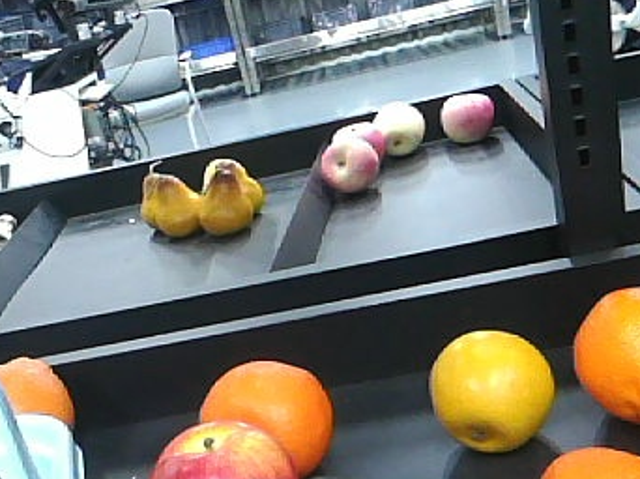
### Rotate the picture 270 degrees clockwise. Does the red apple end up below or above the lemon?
below

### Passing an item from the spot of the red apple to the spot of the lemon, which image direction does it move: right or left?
right

